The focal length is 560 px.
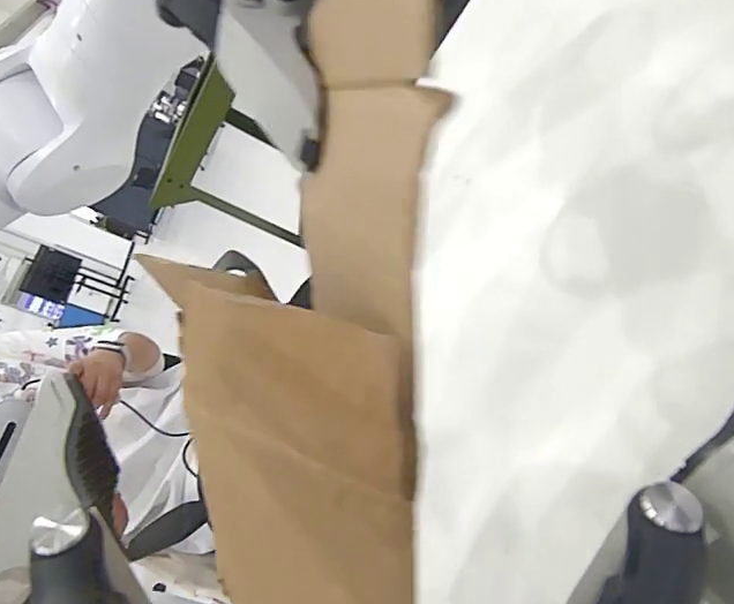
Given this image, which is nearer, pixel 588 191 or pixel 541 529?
pixel 541 529

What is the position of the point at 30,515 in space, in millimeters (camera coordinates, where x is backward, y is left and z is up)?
(-85, 54, -34)

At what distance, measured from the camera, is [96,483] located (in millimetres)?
99

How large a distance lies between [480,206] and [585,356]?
17.5 centimetres

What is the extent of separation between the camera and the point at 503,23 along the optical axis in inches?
19.11

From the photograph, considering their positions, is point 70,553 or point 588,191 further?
point 588,191

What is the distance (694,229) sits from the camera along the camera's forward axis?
0.855 feet

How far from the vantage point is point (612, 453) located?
0.259m

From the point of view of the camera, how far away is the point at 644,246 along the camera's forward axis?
28.5 cm

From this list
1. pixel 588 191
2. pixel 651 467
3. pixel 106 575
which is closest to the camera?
pixel 106 575

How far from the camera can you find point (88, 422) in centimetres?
10.6

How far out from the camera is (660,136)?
11.75 inches

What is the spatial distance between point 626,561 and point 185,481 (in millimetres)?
869

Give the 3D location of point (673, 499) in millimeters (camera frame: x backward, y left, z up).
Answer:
(-71, -42, -27)

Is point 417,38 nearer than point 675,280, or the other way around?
point 417,38

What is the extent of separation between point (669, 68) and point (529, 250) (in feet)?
0.435

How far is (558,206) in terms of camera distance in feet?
1.164

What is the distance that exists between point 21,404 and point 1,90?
683mm

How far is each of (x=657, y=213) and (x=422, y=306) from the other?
8.40 inches

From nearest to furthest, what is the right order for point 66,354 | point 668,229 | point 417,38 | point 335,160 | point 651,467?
point 417,38
point 335,160
point 651,467
point 668,229
point 66,354

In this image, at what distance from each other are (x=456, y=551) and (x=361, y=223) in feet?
0.893

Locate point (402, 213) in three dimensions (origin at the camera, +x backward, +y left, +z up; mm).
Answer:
(-121, -8, 20)

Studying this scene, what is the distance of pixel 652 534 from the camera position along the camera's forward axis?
0.069 meters
